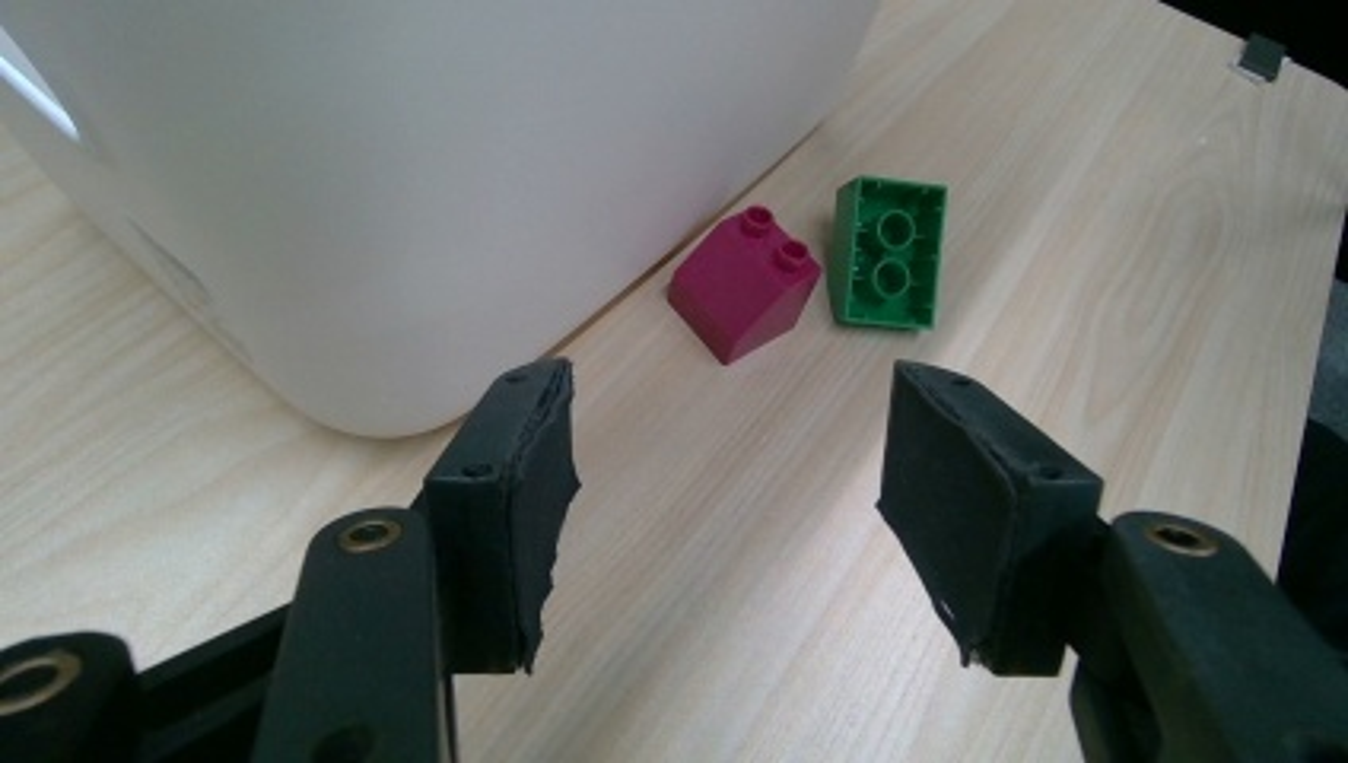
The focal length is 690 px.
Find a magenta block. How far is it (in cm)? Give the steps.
Position in the image: (745, 284)
Endpoints: (697, 333), (794, 237)
Apparent span = √((794 - 697)² + (333 - 237)²) = 136 px
Physical span ≈ 4.2 cm
Depth = focal length × physical span / apparent span = 690 × 4.2 / 136 = 21.3 cm
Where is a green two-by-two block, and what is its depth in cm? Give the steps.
Position in the image: (891, 252)
Endpoints: (878, 325), (892, 180)
Apparent span = √((892 - 878)² + (325 - 180)²) = 146 px
Physical span ≈ 4.8 cm
Depth = focal length × physical span / apparent span = 690 × 4.8 / 146 = 22.7 cm
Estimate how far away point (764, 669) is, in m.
0.171
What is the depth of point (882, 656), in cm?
17.7
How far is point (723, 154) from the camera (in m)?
0.216
